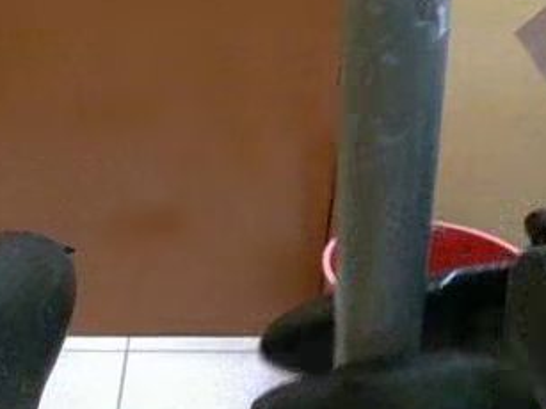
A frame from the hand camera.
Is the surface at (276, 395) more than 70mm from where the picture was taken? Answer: yep
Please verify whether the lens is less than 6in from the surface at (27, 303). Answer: yep
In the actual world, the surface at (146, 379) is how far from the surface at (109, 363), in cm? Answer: They're about 7.5cm apart.
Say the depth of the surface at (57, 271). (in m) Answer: Roughly 0.087m.
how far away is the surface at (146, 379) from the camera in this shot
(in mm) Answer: I'd say 1156mm.
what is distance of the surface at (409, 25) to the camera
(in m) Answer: About 0.111m from the camera.
